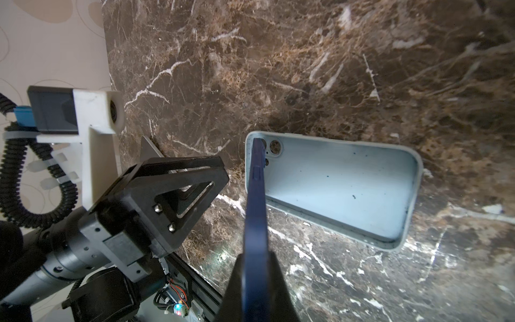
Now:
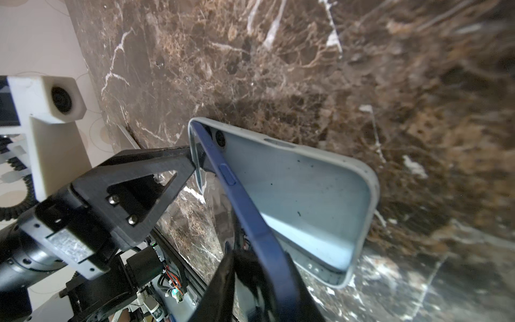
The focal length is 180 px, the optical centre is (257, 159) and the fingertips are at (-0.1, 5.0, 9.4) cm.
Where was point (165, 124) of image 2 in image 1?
[206, 138]
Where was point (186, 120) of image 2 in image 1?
[233, 135]
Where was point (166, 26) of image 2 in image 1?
[229, 64]
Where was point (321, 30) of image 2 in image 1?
[366, 87]
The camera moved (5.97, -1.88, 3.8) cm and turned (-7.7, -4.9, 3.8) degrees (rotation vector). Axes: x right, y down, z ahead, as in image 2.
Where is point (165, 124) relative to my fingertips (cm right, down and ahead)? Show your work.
Match in image 1: (206, 138)
Lens distortion: small
Corrected for the turn = (206, 138) rotated by (7.7, 4.9, -3.8) degrees = (219, 117)
Parallax in x = 219 − 165 = 54 px
Pixels from centre = 219 − 257 = -38 px
Depth = (focal length × move right − pixels from centre × move ahead) / parallax = (180 × 5.97 − (-38) × 3.8) / 54 = (1074.6 − (-144.4)) / 54 = 1219 / 54 = 22.6 cm
Right of the camera ≈ -11.6 cm
Down from the camera ≈ -4.1 cm
Offset = (right, down, depth) − fingertips = (-11.6, -4.1, 22.6) − (-0.1, 5.0, 9.4) = (-11.5, -9.1, 13.2) cm
If I closed now, would that point be between the fingertips? no
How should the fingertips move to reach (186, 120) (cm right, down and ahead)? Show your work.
Match in image 1: (233, 135)
Lens distortion: small
Corrected for the turn = (233, 135) rotated by (7.7, 4.9, -3.8) degrees = (246, 111)
Parallax in x = 246 − 186 = 60 px
Pixels from centre = 246 − 257 = -11 px
Depth = (focal length × move right − pixels from centre × move ahead) / parallax = (180 × 5.97 − (-11) × 3.8) / 60 = (1074.6 − (-41.8)) / 60 = 1116.4 / 60 = 18.6 cm
Right of the camera ≈ -7.3 cm
Down from the camera ≈ -3.8 cm
Offset = (right, down, depth) − fingertips = (-7.3, -3.8, 18.6) − (-0.1, 5.0, 9.4) = (-7.2, -8.8, 9.2) cm
If I closed now, would that point be between the fingertips? no
